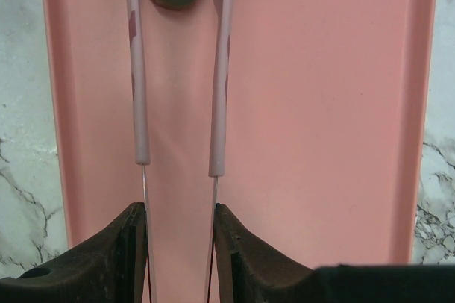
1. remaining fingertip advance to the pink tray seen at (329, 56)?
9.8 cm
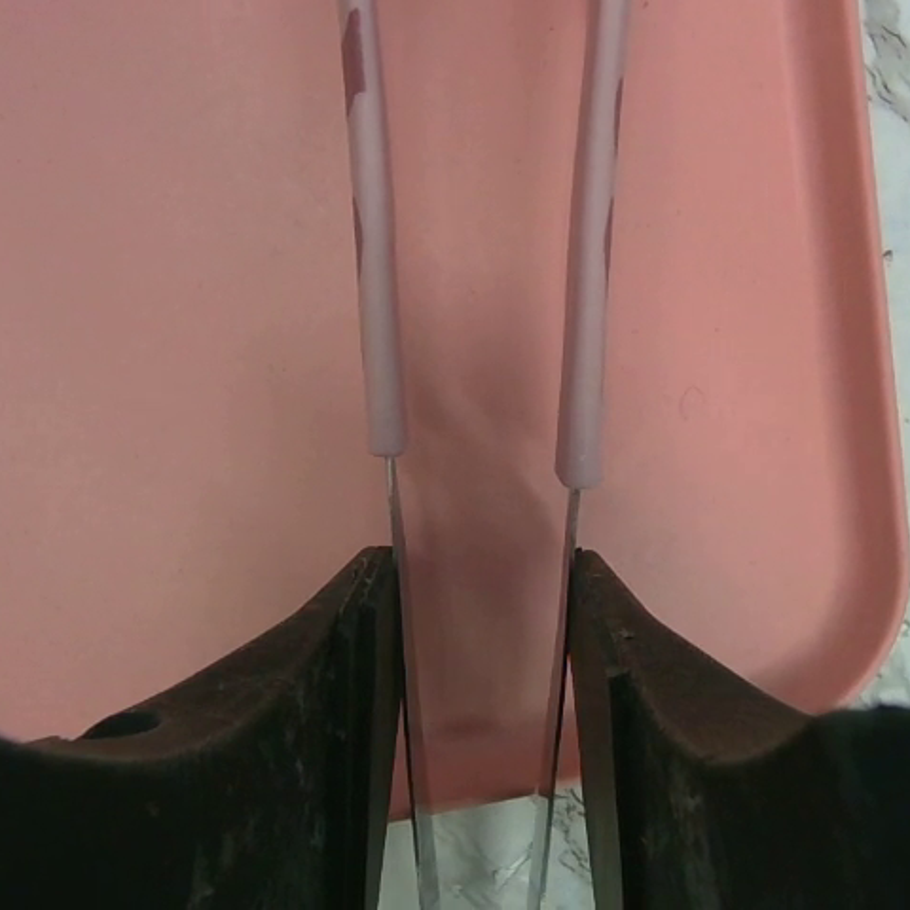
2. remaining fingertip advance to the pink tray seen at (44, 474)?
1.5 cm
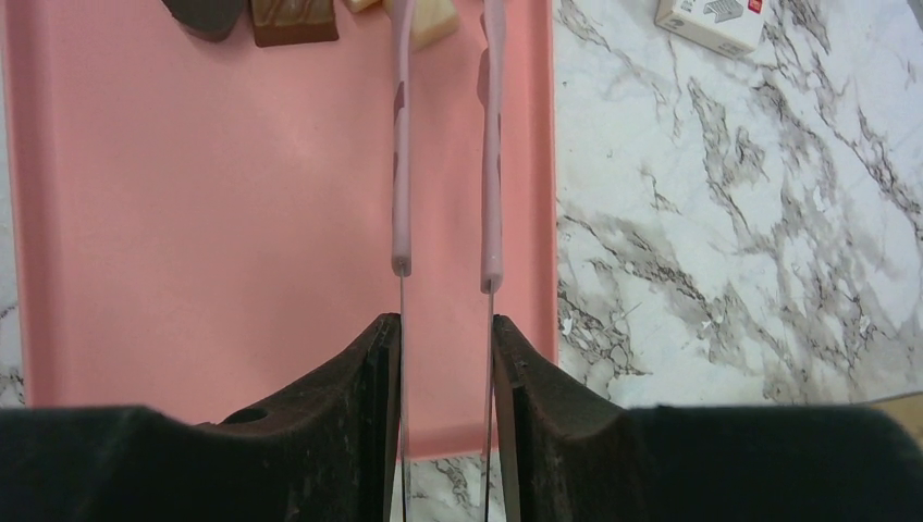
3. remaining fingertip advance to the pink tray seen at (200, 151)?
8.5 cm
